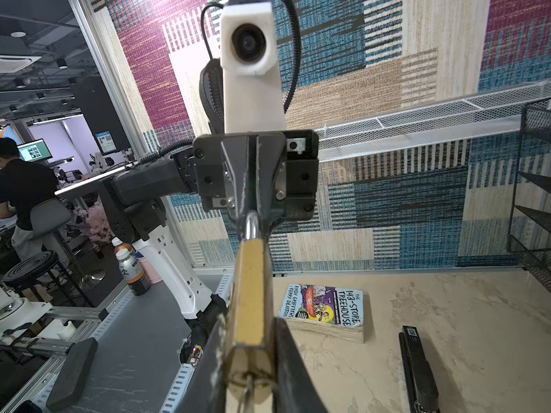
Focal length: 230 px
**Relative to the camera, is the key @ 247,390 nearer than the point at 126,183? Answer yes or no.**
Yes

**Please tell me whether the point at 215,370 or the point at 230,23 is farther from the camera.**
The point at 230,23

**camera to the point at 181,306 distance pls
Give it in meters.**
Roughly 0.470 metres

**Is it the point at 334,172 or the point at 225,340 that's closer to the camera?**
The point at 225,340

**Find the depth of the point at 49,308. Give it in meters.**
Roughly 0.787 metres

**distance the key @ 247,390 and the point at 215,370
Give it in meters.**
Roughly 0.010 metres

